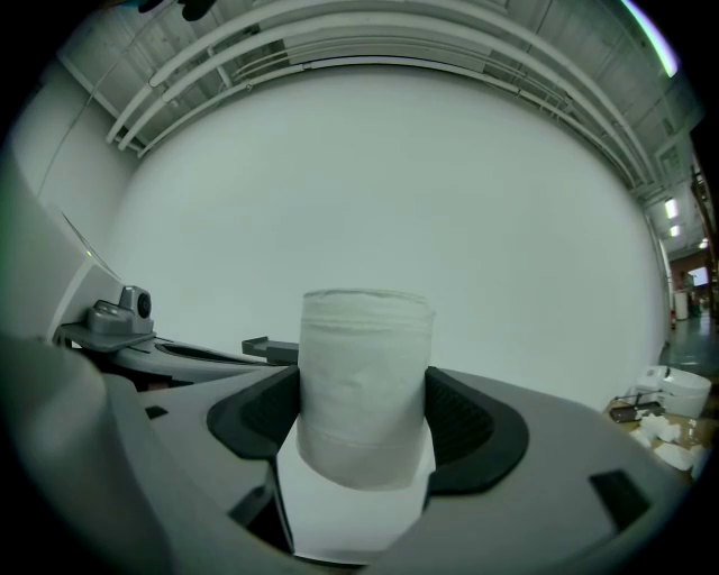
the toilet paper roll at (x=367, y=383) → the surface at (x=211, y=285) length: 50 cm.
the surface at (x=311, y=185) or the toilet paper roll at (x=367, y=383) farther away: The surface at (x=311, y=185).
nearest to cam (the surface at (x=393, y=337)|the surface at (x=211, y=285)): The surface at (x=393, y=337).
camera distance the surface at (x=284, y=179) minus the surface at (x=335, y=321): 33 cm.
